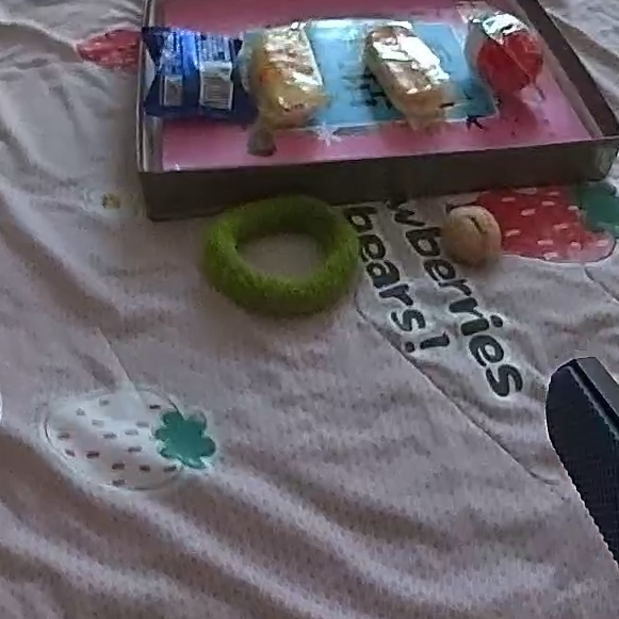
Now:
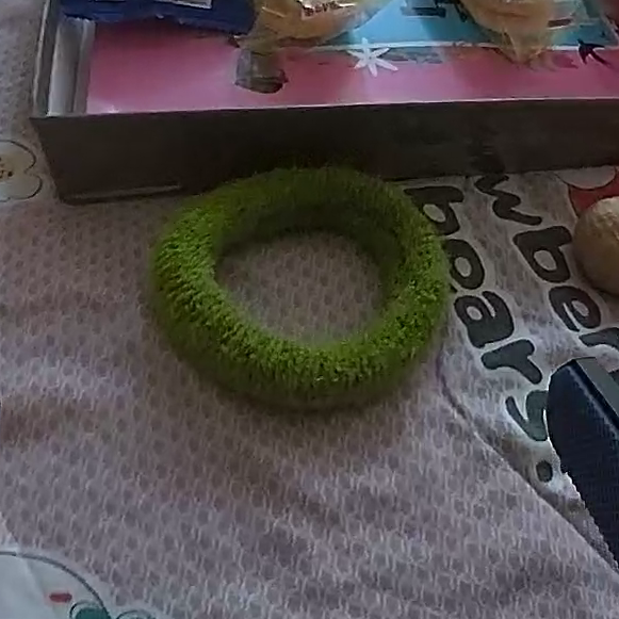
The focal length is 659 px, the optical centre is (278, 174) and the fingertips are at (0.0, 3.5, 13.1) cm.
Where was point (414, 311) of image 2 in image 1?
[339, 267]
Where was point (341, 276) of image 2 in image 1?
[302, 252]
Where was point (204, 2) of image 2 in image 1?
[226, 105]
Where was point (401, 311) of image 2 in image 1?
[331, 266]
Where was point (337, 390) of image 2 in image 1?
[297, 305]
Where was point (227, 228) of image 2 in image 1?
[242, 227]
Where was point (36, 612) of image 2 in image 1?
[141, 414]
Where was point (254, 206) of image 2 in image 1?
[256, 217]
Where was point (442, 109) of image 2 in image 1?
[368, 162]
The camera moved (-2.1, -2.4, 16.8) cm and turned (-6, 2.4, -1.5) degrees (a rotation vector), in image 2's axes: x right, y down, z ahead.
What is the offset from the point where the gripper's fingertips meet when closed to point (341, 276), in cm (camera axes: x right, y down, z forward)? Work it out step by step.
Match in image 1: (302, 252)
Lens distortion: small
Without the rotation = (302, 252) rotated by (6, -2.4, 1.5) degrees = (273, 183)
Parallax in y = 183 - 276 = -93 px
Pixels from centre = 183 - 174 = 9 px
Depth = (focal length × move down - pixels from centre × move ahead) / parallax = (659 × (-2.4) - 9 × 16.8) / (-93) = (-1581.6 - 151.2) / (-93) = -1732.8 / (-93) = 18.6 cm
Right of the camera = (x - centre x) × depth / focal length = (341 - 278) × 18.6 / 659 = 1.8 cm
Down from the camera = (y - centre y) × depth / focal length = (276 - 174) × 18.6 / 659 = 2.9 cm
From the fingertips = (right, down, depth) - fingertips = (1.8, 2.9, 18.6) - (0.0, 3.5, 13.1) = (1.8, -0.6, 5.5) cm
Would closing now pinch that exact spot? no
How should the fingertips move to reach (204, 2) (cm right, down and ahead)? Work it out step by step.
Match in image 1: (226, 105)
Lens distortion: too large to triangulate
Depth ≈ 23.9 cm
Right of the camera ≈ -2.8 cm
Down from the camera ≈ -6.4 cm
From the fingertips = (right, down, depth) - fingertips = (-2.8, -6.4, 23.9) - (0.0, 3.5, 13.1) = (-2.8, -9.9, 10.8) cm
Would closing now pinch that exact spot? no
